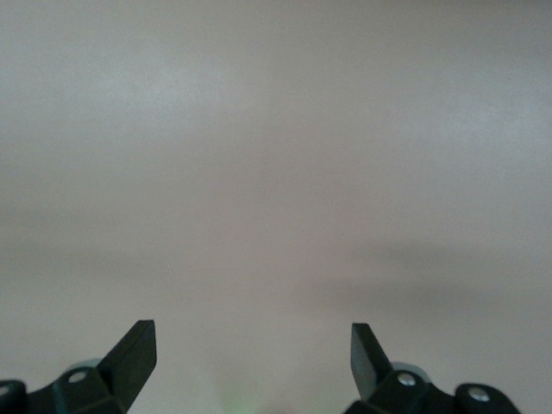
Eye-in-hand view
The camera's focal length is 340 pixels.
Question: In this image, is point (37, 170) over 40 inches away from the camera?
Answer: nope

Question: Work out how far point (429, 218) is from the camera's viewpoint.
Answer: 22.5 inches

Question: What's the distance from my viewpoint to point (205, 146)?
Answer: 22.4 inches

Question: Depth estimate for point (404, 147), please.
Answer: 21.8 inches

